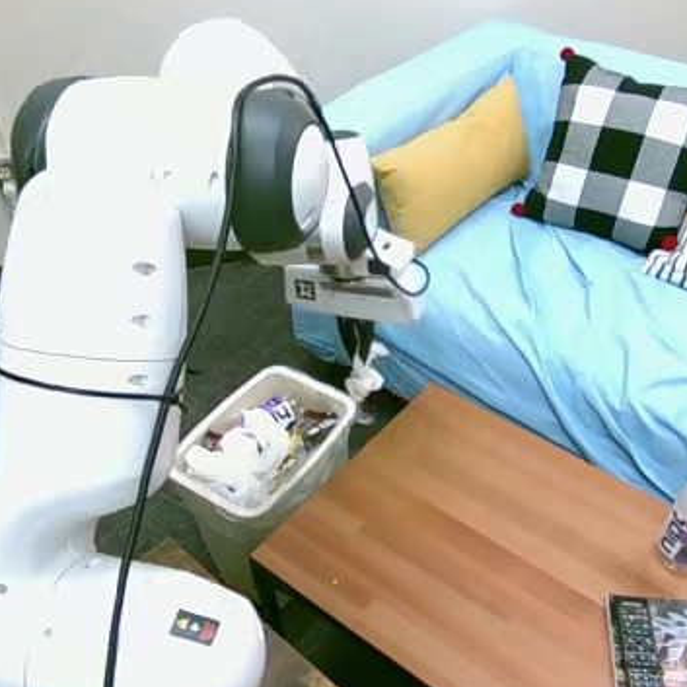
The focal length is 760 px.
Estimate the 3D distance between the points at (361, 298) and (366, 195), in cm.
19.1
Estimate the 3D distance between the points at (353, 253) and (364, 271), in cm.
10.6
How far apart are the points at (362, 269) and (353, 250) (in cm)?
11.1
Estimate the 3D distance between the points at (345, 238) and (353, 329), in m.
0.24
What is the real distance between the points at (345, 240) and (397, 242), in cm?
15.8
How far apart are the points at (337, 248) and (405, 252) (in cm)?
14.9
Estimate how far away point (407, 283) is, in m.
0.99
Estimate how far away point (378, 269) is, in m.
0.98
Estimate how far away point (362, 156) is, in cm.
91.6
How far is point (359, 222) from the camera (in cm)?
86.0
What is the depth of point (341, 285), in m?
1.04
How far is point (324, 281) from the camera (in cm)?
105.1
